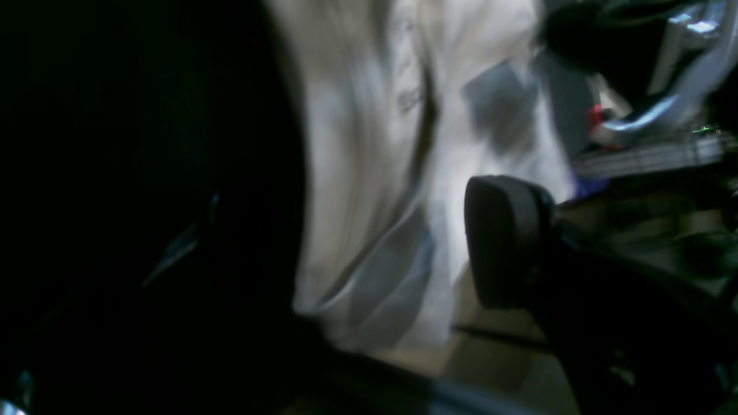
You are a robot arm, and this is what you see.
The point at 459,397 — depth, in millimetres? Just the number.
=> 186
